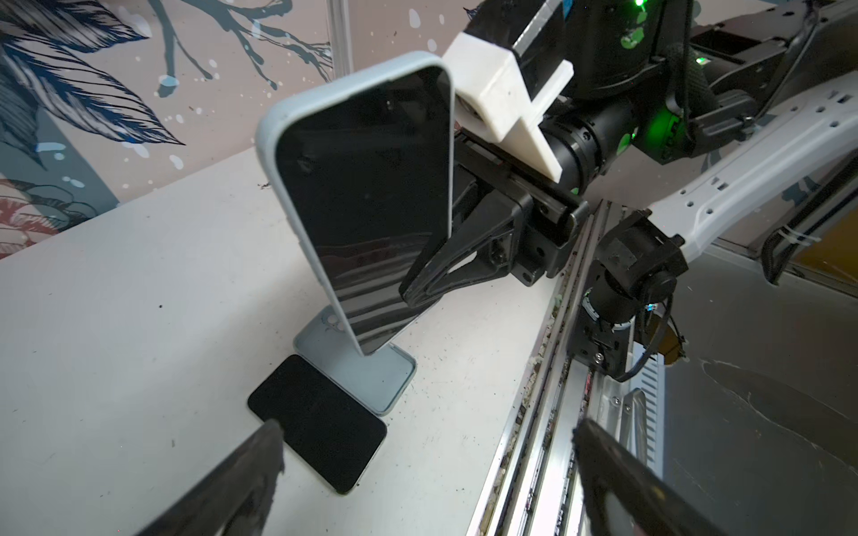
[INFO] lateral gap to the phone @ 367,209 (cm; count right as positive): -2.2
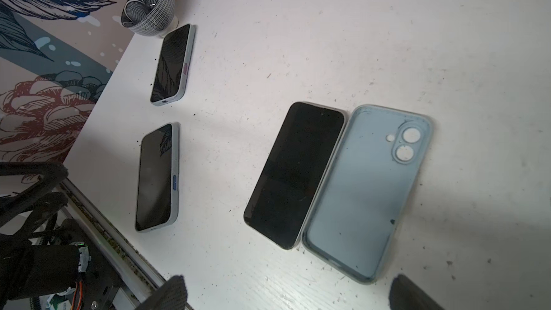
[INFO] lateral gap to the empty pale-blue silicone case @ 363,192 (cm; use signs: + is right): 7.4
